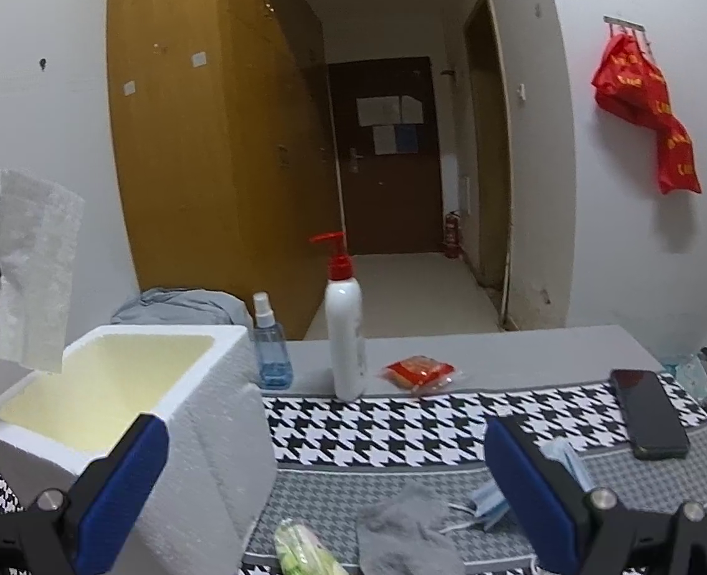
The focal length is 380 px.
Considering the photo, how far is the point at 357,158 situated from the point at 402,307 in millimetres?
1851

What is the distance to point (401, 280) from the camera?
3.21 meters

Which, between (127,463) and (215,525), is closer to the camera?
(127,463)

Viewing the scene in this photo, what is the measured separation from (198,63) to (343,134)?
2.60m

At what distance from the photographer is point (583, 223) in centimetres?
120.7

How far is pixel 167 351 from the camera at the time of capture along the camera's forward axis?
0.983 feet

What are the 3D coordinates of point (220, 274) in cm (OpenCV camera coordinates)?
(-56.2, -6.1, 155.8)

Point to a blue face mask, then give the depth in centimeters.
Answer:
(489, 497), 26.5 centimeters

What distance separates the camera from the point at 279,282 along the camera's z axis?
6.398ft

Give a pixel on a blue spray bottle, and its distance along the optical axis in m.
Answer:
(270,348), 0.483 m

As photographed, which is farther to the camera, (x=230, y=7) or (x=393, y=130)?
(x=393, y=130)

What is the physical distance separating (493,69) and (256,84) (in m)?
1.64

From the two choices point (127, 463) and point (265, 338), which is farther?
point (265, 338)

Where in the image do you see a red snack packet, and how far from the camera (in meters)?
(418, 373), 0.462 meters

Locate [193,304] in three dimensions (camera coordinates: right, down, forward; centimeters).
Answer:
(-64.9, 6.5, 145.8)

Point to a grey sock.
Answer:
(415, 556)

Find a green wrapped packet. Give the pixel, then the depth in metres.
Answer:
(317, 569), 0.206 metres

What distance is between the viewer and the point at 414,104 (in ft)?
11.58

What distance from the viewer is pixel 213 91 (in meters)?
1.30

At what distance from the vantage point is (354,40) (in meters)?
3.36

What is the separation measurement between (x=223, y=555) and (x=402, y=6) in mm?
4167

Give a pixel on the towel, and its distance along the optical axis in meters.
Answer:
[22,264], 0.170 meters

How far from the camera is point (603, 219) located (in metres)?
1.19
